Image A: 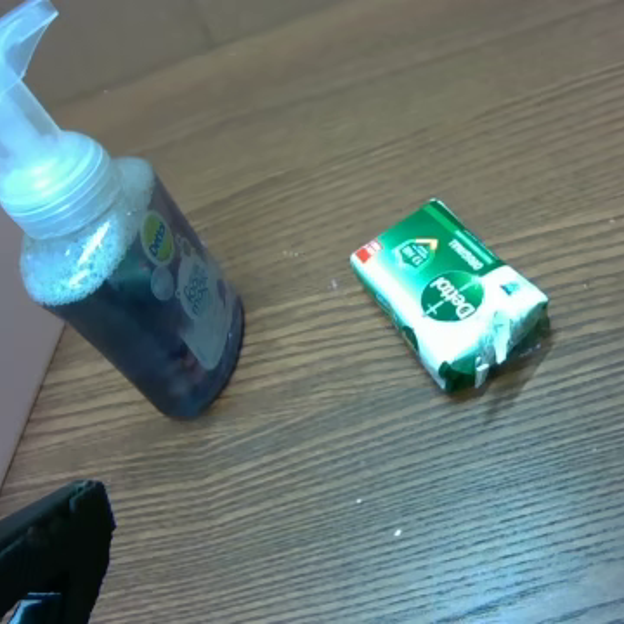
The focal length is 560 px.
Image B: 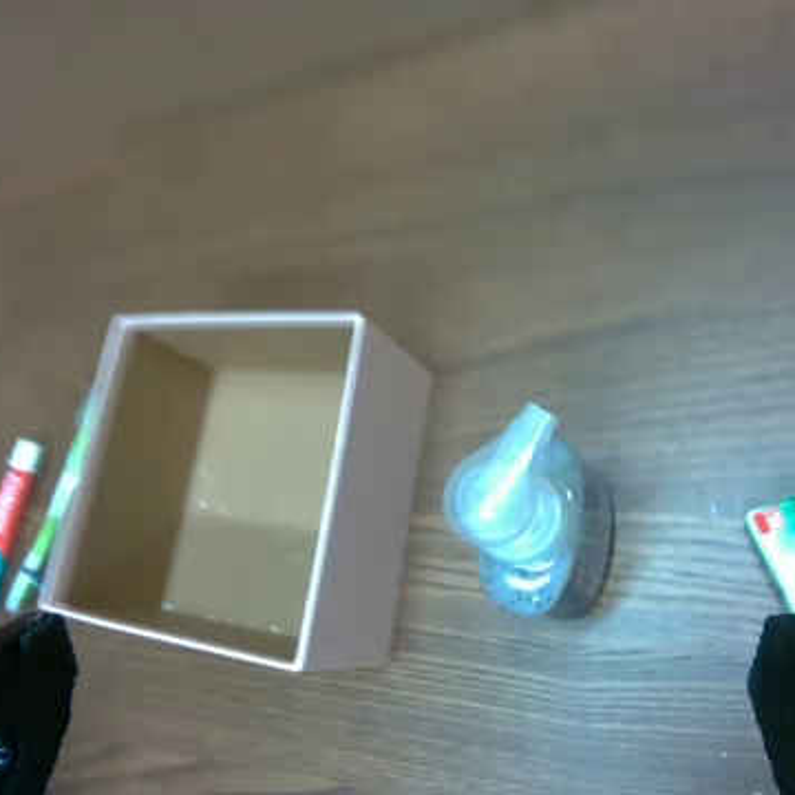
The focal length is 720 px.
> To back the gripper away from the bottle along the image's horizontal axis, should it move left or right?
left
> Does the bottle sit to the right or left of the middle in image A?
left
